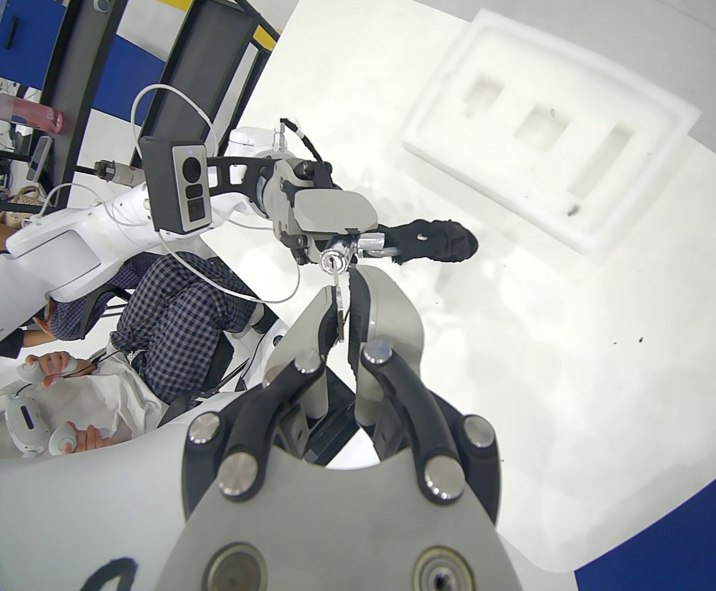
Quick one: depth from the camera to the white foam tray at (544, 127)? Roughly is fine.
approximately 34 cm

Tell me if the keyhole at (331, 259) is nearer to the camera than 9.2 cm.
no

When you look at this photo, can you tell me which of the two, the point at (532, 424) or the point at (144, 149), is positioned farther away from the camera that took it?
the point at (532, 424)

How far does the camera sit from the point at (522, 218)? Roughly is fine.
approximately 39 cm

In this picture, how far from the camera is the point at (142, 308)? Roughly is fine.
approximately 84 cm

